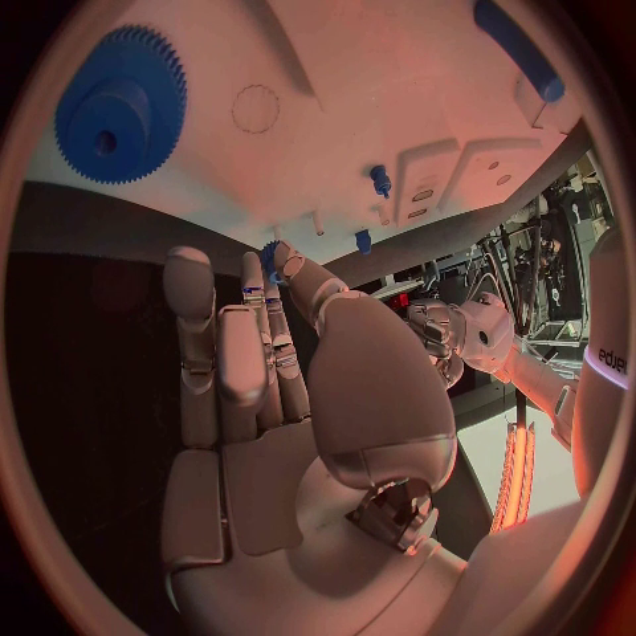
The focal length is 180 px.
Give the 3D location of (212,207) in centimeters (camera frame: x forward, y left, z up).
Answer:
(11.5, 7.7, 6.8)

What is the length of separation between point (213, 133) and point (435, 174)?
0.175 meters

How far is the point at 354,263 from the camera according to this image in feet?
1.263

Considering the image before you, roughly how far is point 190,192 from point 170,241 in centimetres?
6.9

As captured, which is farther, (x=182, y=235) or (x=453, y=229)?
(x=453, y=229)

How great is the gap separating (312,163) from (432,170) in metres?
0.108

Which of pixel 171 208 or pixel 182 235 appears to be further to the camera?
pixel 182 235

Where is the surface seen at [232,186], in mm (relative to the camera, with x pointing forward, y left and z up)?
(104, 56, 73)

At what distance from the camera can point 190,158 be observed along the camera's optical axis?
7.1cm

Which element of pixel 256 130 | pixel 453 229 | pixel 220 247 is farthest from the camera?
pixel 453 229

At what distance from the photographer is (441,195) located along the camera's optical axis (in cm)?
15.6

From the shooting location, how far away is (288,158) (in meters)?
0.098

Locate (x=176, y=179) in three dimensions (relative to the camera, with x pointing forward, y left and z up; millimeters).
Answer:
(79, 84, 69)

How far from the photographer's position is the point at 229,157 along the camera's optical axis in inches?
3.23

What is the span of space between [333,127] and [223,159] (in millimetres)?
67

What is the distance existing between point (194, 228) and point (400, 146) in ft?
0.594

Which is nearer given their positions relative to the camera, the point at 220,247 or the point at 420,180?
the point at 420,180

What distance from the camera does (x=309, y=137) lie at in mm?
86

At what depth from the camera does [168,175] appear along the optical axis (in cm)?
7.3

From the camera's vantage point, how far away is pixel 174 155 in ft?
0.211

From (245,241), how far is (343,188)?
0.109 metres

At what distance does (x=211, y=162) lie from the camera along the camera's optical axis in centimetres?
8.0

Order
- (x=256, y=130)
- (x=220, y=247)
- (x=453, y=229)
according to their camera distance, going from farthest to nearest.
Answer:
(x=453, y=229) → (x=220, y=247) → (x=256, y=130)
